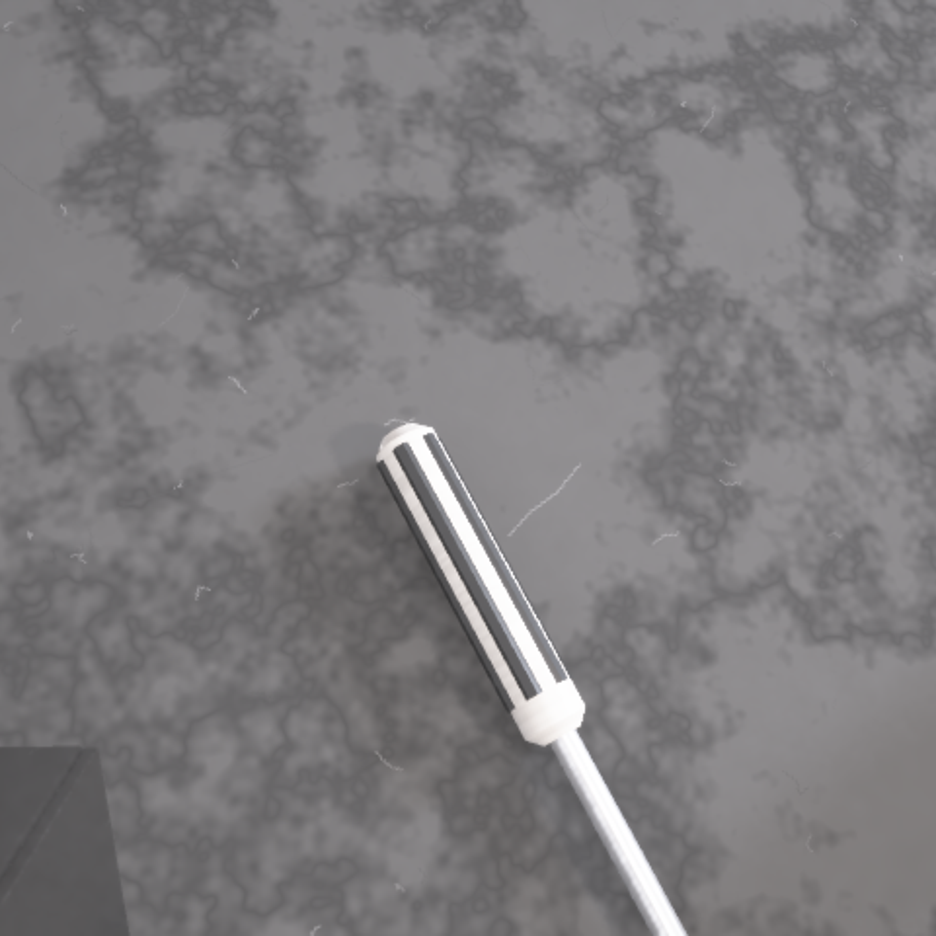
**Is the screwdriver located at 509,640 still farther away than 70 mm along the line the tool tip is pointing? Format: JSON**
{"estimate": true}

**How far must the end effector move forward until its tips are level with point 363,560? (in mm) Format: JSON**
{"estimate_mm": 153}

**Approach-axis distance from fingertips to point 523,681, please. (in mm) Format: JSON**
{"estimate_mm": 126}

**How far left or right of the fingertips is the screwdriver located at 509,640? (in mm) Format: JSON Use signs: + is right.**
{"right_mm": -14}

